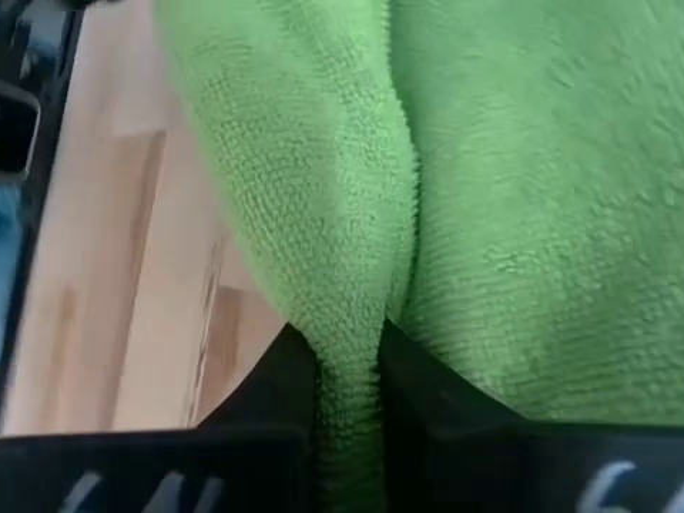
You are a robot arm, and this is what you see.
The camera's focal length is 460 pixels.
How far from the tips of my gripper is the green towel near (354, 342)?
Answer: 1.7cm.
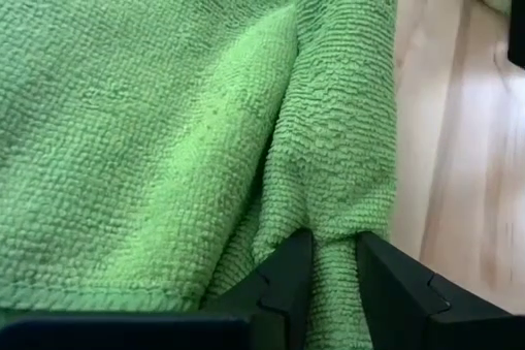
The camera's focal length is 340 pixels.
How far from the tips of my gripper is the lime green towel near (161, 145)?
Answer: 6.6cm.
